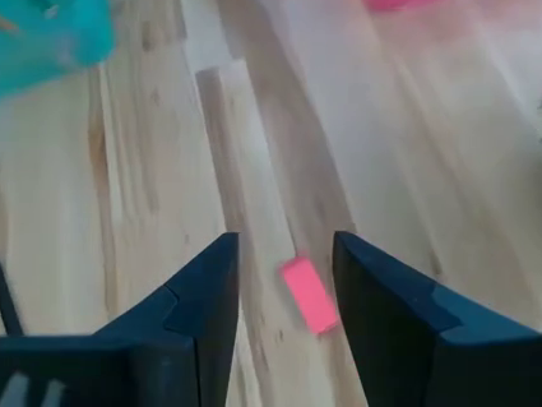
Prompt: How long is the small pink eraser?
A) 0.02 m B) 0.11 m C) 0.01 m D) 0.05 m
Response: D

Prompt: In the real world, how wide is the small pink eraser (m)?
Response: 0.02 m

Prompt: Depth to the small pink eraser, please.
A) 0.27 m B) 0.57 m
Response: A

